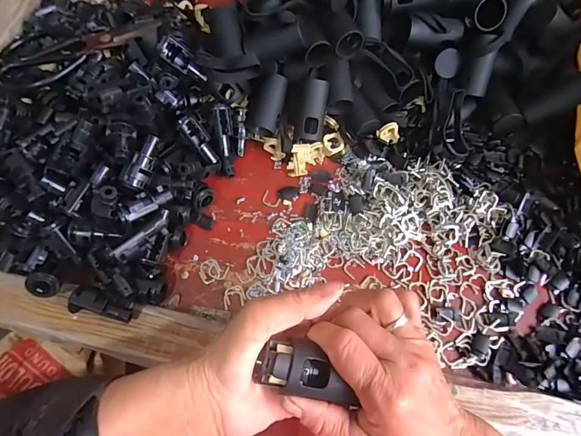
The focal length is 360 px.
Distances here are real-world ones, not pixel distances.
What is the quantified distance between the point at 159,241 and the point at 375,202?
0.733 feet

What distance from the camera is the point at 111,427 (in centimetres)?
18.9

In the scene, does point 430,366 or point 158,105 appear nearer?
point 430,366

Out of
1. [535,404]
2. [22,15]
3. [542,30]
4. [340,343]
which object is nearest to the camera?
[340,343]

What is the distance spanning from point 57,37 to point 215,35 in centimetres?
21.5

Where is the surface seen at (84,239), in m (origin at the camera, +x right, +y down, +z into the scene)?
(-0.191, 0.019, 0.329)

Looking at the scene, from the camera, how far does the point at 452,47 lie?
39.2 centimetres

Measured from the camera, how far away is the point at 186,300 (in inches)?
13.89

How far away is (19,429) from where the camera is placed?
180mm

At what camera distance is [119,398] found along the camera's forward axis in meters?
0.20

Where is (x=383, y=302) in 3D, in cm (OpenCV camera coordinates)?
(5.6, 5.1, 21.3)

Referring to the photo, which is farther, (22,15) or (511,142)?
(22,15)

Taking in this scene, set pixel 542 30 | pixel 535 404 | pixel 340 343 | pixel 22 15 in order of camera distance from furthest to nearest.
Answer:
1. pixel 22 15
2. pixel 542 30
3. pixel 535 404
4. pixel 340 343

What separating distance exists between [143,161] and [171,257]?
0.10 metres

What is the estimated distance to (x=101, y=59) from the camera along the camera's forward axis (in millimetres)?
396

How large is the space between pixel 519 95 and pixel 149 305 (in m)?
0.44

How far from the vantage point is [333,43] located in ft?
1.22

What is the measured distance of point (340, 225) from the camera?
0.38 metres

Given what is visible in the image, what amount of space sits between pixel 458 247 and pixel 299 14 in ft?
0.95

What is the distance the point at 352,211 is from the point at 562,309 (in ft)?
0.74

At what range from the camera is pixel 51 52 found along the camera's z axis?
415 millimetres

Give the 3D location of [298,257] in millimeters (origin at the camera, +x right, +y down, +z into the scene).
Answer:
(8, 40, 362)

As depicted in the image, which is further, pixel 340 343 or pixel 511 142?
pixel 511 142
